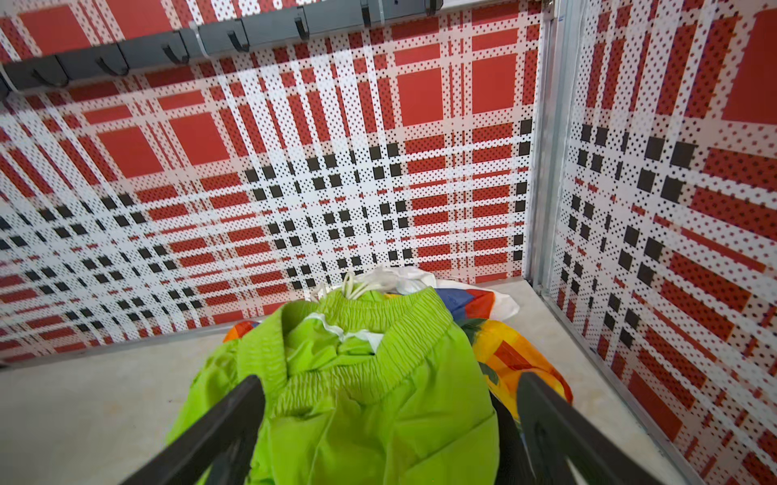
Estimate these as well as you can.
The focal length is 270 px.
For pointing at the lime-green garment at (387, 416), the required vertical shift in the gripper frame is down.
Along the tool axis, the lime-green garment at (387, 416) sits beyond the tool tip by 9 centimetres.
